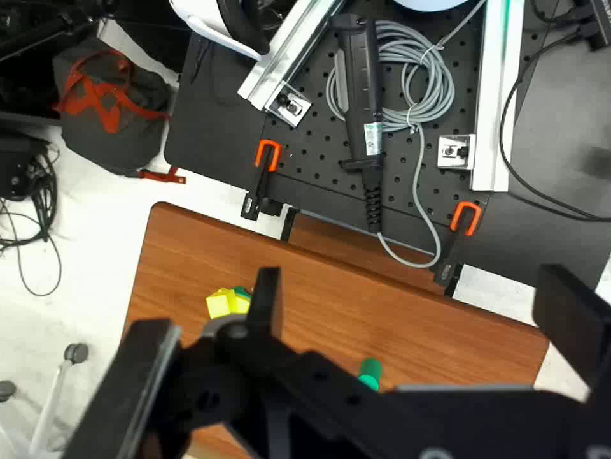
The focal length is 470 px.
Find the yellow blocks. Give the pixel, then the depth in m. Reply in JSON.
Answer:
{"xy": [221, 304], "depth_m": 0.623}

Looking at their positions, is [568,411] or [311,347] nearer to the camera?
[568,411]

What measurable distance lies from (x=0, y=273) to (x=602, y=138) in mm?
2084

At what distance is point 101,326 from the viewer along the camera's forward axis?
1811mm

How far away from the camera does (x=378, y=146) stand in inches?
22.26

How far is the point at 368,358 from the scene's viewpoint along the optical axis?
2.155 ft

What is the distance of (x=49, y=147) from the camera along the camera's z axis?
5.808 feet

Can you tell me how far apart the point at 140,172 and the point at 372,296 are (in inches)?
44.53

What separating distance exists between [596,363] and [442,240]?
46.2 centimetres

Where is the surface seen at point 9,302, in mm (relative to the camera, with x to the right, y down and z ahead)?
(-1164, 288, 1913)

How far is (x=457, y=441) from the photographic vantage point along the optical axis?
7.6cm

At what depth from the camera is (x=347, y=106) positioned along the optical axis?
0.580m

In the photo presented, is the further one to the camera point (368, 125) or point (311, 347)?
point (311, 347)

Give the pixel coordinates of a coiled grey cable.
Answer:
(433, 95)

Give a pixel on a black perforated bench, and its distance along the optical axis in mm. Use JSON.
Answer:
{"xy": [312, 160], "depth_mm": 624}

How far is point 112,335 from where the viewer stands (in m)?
1.804

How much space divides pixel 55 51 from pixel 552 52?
1.466 m

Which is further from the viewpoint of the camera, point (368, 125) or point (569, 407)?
point (368, 125)

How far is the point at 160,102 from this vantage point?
53.56 inches

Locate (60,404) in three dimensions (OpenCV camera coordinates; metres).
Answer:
(-0.967, 0.692, 1.907)
